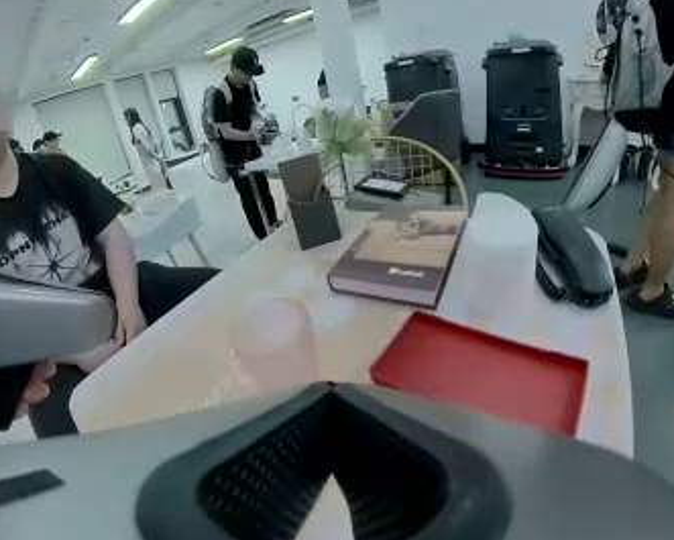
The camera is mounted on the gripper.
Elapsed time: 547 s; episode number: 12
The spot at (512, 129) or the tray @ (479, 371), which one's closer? Looks like the tray @ (479, 371).
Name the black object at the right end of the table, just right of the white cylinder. A telephone handset
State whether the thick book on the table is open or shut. Shut
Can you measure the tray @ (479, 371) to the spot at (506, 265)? Close to 11.3 cm.
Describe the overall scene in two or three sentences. A pale table in a bright indoor room holds several items, including a thick book, a shallow red tray and some greenery. Several people are sitting or standing around the room, one of them wearing a black cap and a backpack. Large black bins or cases stand against the far wall.
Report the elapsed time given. 547 s
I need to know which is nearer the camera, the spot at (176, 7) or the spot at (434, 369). That's the spot at (434, 369).
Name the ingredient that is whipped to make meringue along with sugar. Egg whites
